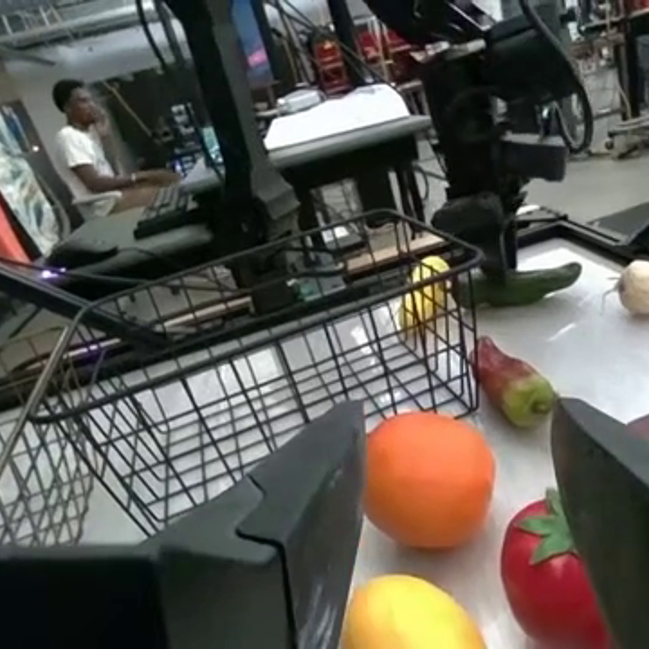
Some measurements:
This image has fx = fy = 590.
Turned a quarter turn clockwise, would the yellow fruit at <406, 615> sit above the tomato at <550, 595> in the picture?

yes

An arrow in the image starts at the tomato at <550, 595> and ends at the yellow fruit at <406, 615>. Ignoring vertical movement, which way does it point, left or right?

left

